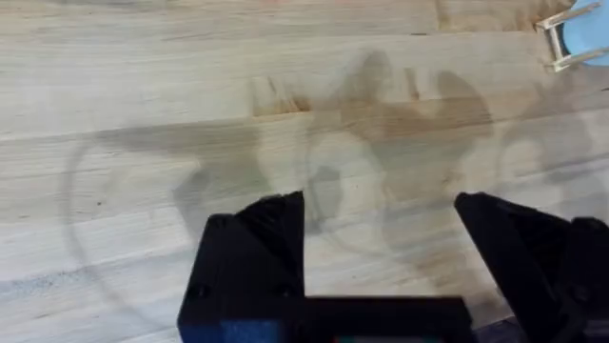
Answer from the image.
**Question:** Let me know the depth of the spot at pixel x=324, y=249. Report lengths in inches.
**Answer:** About 17.8 in

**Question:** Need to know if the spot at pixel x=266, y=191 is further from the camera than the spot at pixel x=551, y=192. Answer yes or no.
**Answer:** No

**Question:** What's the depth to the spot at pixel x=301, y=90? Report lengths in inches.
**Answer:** About 17.0 in

